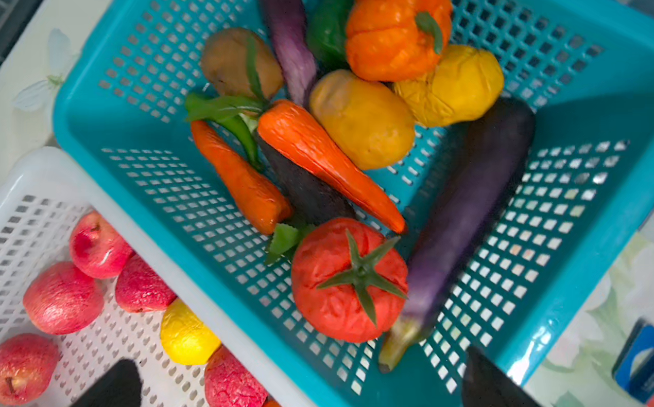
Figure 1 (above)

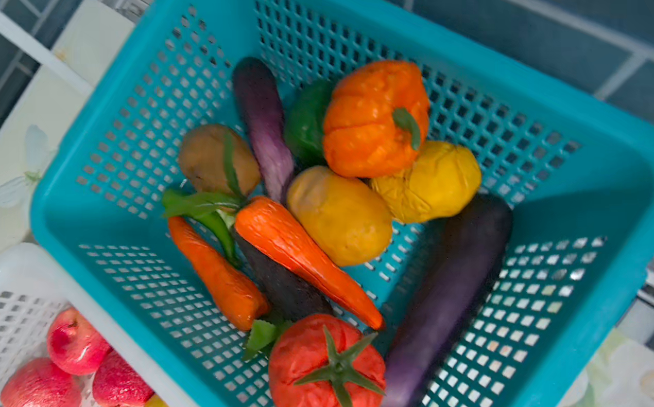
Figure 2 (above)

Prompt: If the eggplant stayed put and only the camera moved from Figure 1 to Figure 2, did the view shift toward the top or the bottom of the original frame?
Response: the top

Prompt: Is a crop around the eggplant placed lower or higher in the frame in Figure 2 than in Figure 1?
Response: lower

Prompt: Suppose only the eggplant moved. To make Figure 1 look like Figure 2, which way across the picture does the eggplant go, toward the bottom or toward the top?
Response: toward the bottom

